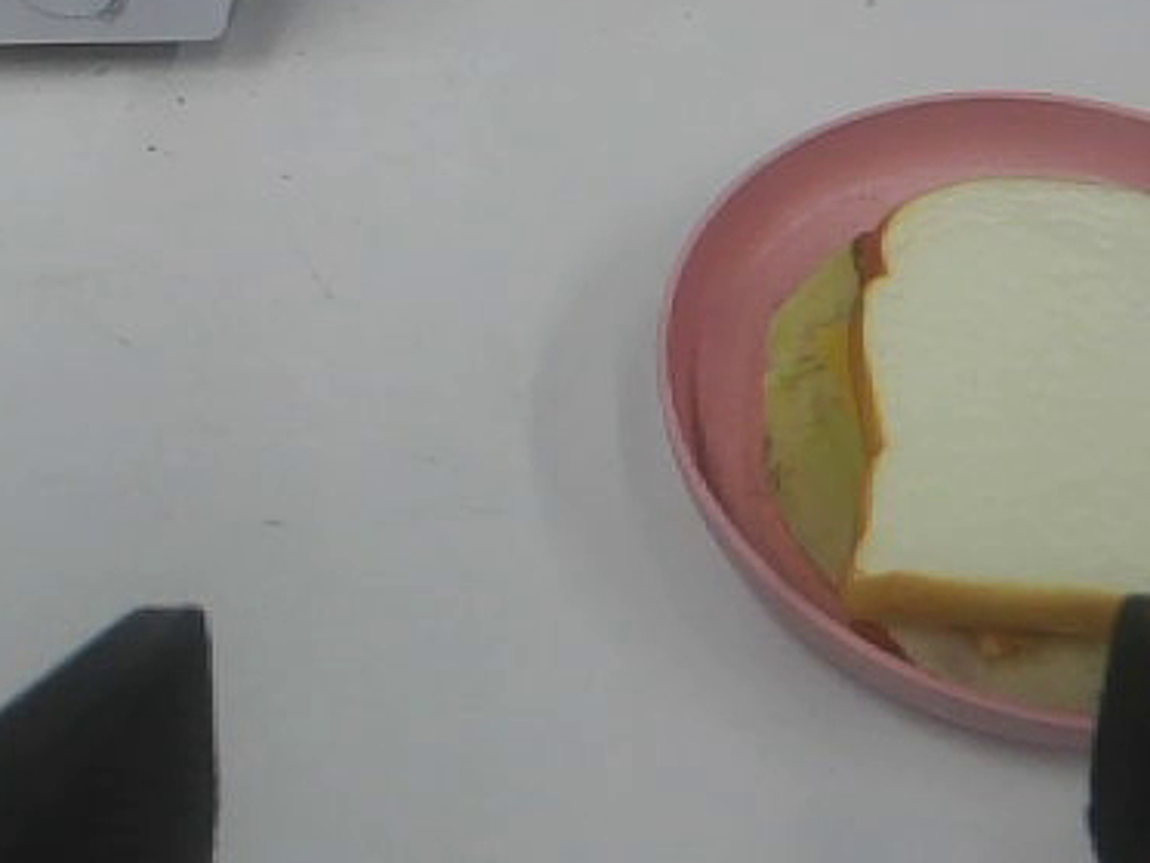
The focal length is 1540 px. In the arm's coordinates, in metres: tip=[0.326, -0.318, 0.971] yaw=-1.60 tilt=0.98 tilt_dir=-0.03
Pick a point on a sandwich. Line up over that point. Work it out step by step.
Sandwich: pixel (1071, 408)
Spot straight below the gripper: below the image
Error right in the image ≈ 0.107 m
Error up in the image ≈ 0.152 m
Image right, in the arm's axes = (cos(yaw), sin(yaw)) = (cos(-1.60), sin(-1.60)) = (-0.029, -1.000)
Image up, in the arm's axes = (-sin(yaw), cos(yaw)) = (1.000, -0.029)
Move = error right · image right + error up · image up = 0.107 · (-0.029, -1.000) + 0.152 · (1.000, -0.029) = (0.149, -0.111) m
New position = tip + move = (0.326, -0.318) + (0.149, -0.111) = (0.475, -0.429) m
Distance to move = √(0.149² + (-0.111)²) = 0.186 m
Lined up before the move (within 0.02 m)? 0.186 ≥ 0.02, so no
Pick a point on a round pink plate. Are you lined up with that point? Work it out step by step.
Round pink plate: pixel (1059, 112)
Spot straight below the gripper: below the image
Error right in the image ≈ 0.132 m
Error up in the image ≈ 0.277 m
Image right, in the arm's axes = (cos(yaw), sin(yaw)) = (cos(-1.60), sin(-1.60)) = (-0.029, -1.000)
Image up, in the arm's axes = (-sin(yaw), cos(yaw)) = (1.000, -0.029)
Move = error right · image right + error up · image up = 0.132 · (-0.029, -1.000) + 0.277 · (1.000, -0.029) = (0.273, -0.140) m
New position = tip + move = (0.326, -0.318) + (0.273, -0.140) = (0.599, -0.458) m
Distance to move = √(0.273² + (-0.140)²) = 0.307 m
Lined up (within 0.02 m)? 0.307 ≥ 0.02, so no
